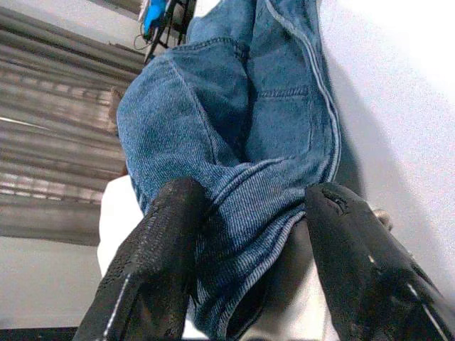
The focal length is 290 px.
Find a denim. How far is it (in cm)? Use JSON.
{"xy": [232, 111], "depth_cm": 19.7}
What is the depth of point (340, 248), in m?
0.071
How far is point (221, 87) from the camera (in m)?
0.206
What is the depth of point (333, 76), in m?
0.177
